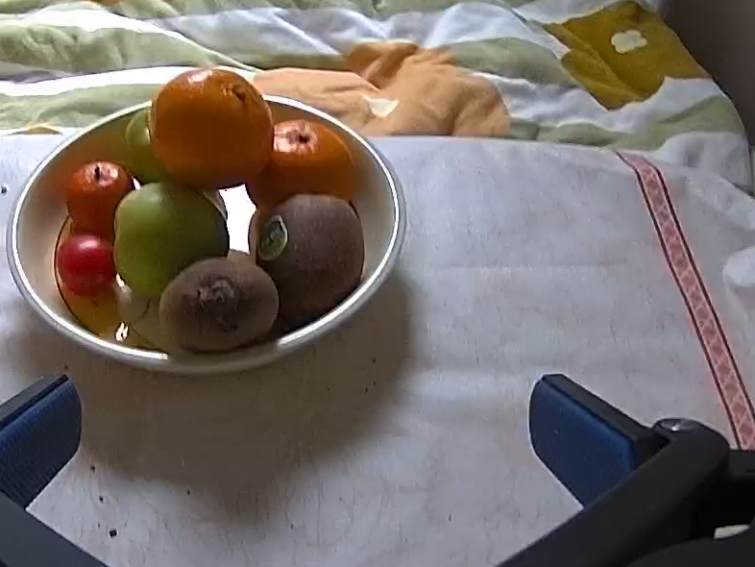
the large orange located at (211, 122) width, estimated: 0.06 m
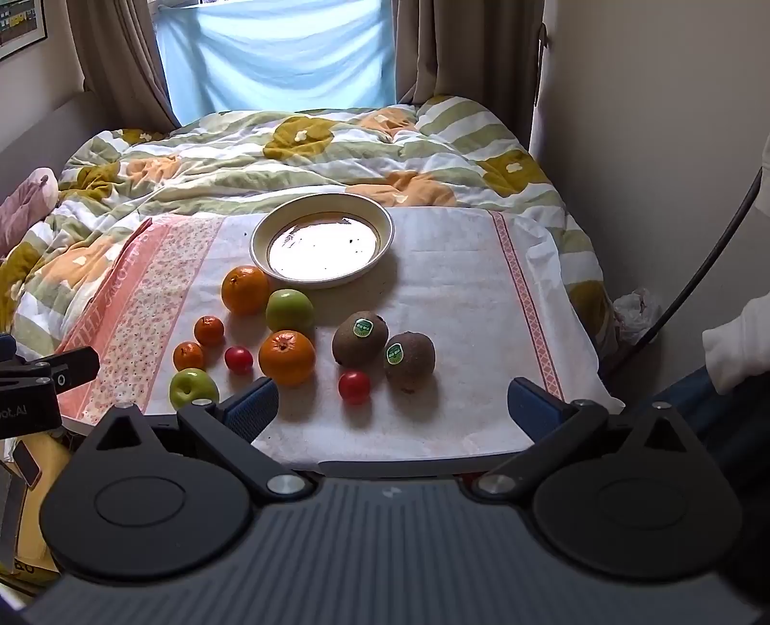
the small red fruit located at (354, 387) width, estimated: 0.03 m
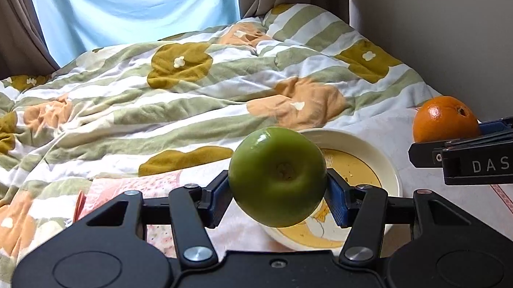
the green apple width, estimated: 0.05 m
